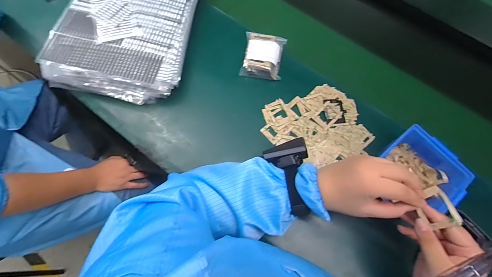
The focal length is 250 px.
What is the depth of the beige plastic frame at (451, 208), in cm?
32.0
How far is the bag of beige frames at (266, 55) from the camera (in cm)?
52.8
